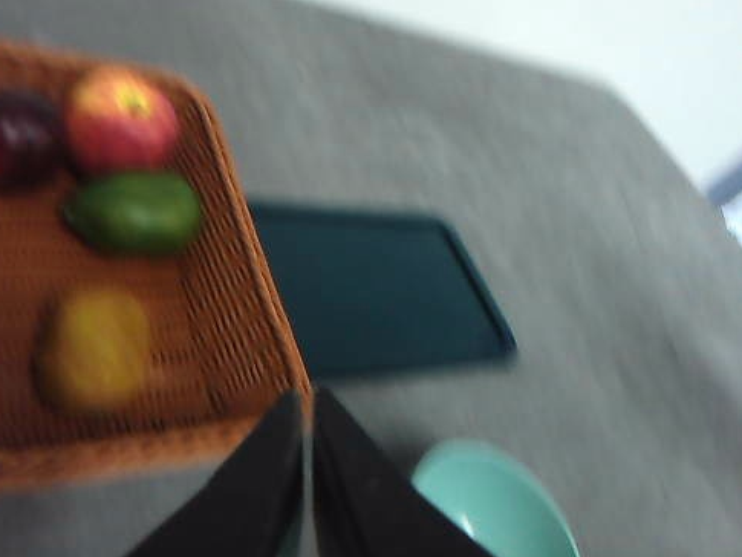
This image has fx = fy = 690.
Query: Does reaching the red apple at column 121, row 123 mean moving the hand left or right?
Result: left
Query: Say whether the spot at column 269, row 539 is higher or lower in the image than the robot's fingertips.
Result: lower
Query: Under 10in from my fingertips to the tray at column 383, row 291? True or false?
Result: false
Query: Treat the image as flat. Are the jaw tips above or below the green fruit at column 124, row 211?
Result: below
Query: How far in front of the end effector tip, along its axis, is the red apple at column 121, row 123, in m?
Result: 0.323m
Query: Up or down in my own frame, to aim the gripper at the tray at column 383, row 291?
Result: down
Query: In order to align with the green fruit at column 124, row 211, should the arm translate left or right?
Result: left
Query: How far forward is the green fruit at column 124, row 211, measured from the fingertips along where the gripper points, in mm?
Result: 287mm
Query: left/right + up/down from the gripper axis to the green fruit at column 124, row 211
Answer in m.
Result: left by 0.110m / down by 0.056m
